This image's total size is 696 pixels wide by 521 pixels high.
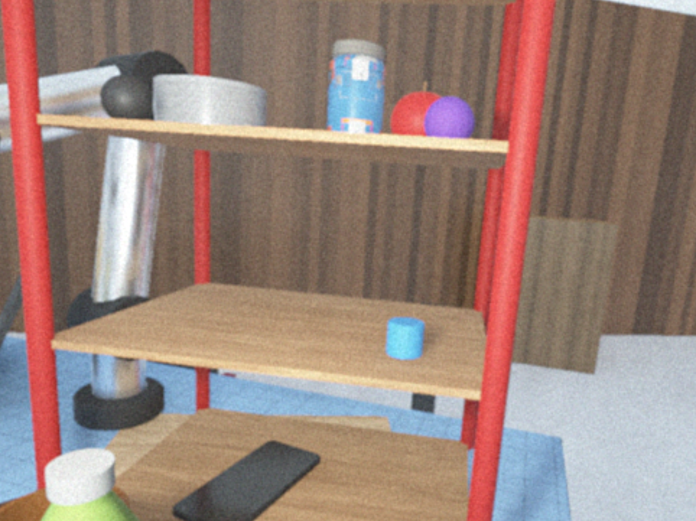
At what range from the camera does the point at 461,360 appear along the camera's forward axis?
43.0cm

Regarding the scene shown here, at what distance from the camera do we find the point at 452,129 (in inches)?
16.46

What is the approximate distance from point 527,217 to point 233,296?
0.394m

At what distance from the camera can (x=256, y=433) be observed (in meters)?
0.650

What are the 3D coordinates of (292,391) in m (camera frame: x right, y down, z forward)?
(-0.086, 0.207, 0.801)

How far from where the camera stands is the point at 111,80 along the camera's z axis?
17.07 inches

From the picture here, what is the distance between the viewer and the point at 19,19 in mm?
395

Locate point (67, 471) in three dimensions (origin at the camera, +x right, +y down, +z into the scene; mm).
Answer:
(-138, 104, 258)

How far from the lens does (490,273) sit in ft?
1.978

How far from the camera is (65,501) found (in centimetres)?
25.2

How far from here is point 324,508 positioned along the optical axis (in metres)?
0.501

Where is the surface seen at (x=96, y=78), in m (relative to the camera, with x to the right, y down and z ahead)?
(-0.284, -0.206, 0.619)

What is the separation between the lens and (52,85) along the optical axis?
59.1cm
